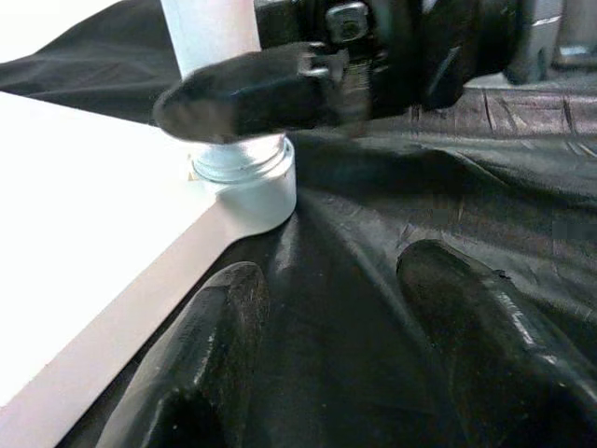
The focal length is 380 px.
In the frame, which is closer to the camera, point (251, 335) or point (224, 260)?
point (251, 335)

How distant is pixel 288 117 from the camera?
11.0 centimetres

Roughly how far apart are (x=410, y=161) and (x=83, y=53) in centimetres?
39.3

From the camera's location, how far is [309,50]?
0.10 meters

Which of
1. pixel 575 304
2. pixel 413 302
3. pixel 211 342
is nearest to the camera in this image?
pixel 211 342

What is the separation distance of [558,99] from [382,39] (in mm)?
224

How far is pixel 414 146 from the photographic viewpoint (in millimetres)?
240

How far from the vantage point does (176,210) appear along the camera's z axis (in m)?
0.17

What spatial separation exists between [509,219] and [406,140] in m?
0.08

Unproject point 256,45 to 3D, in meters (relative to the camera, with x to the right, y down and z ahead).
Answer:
(-0.016, -0.062, 0.130)

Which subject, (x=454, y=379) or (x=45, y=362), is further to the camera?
(x=45, y=362)

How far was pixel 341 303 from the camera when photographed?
16.3 centimetres

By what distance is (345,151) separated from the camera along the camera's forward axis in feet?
0.79

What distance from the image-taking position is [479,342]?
0.218ft

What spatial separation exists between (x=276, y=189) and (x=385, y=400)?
3.84 inches

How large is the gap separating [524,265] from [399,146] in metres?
0.11

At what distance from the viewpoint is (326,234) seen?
19.4cm

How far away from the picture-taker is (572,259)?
17.0 cm

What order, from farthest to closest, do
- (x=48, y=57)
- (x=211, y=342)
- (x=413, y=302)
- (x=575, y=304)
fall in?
(x=48, y=57) → (x=575, y=304) → (x=413, y=302) → (x=211, y=342)

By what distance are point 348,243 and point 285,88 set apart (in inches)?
3.92

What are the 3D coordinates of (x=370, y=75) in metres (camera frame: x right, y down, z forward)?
(0.021, -0.046, 0.117)

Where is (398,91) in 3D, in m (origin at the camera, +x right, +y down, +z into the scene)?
(0.031, -0.042, 0.121)

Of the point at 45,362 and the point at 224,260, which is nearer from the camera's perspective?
the point at 45,362
